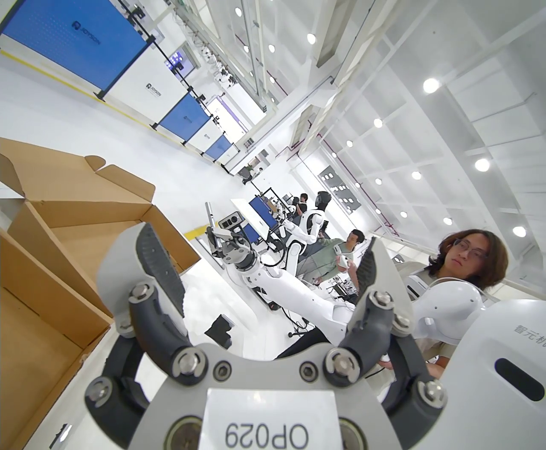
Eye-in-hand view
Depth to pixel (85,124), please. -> 205.3 centimetres
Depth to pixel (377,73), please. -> 349.8 centimetres
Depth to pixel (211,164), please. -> 655.2 centimetres
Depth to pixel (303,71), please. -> 471.0 centimetres
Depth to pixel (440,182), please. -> 402.1 centimetres
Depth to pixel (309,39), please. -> 390.3 centimetres
